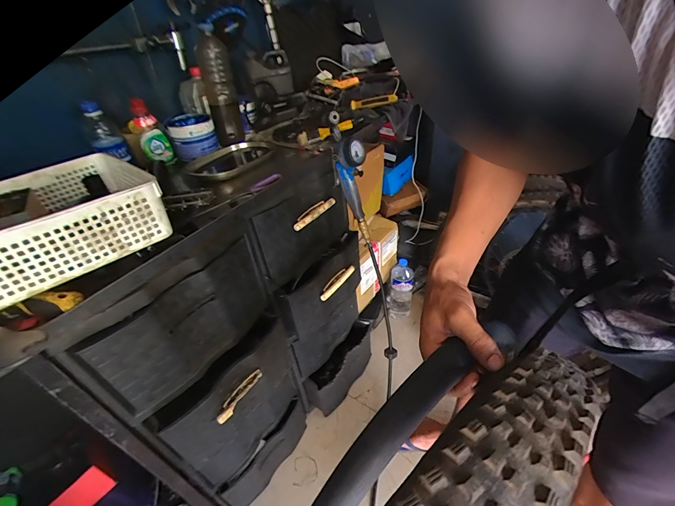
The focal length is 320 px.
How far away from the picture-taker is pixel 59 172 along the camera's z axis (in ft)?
1.950

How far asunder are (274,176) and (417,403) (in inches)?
19.46

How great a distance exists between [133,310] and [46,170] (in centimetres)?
34.4

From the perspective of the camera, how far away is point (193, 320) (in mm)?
570

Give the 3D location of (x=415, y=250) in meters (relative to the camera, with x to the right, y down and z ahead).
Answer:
(0.324, -0.009, 1.347)

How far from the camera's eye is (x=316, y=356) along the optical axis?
100.8 cm

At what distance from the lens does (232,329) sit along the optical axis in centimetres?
65.2

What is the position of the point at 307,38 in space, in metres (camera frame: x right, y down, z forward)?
(-0.095, -0.689, 1.036)

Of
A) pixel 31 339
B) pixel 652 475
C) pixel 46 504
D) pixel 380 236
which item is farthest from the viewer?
pixel 380 236

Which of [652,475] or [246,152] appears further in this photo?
[246,152]

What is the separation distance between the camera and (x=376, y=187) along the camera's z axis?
1120 millimetres

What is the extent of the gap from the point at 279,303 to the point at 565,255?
581 millimetres

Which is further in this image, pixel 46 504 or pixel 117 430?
pixel 46 504

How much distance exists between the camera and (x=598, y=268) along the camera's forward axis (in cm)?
42.0

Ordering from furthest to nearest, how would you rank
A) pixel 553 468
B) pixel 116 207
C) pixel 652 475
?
pixel 652 475 → pixel 116 207 → pixel 553 468

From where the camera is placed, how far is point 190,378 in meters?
0.595

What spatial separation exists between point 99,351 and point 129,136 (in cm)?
50.1

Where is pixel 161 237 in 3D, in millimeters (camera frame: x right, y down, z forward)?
(-253, -22, 465)

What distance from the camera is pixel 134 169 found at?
20.08 inches

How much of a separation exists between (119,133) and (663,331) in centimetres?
99.5

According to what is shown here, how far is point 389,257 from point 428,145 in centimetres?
46.0

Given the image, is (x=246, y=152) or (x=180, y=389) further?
(x=246, y=152)

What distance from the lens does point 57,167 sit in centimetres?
58.7
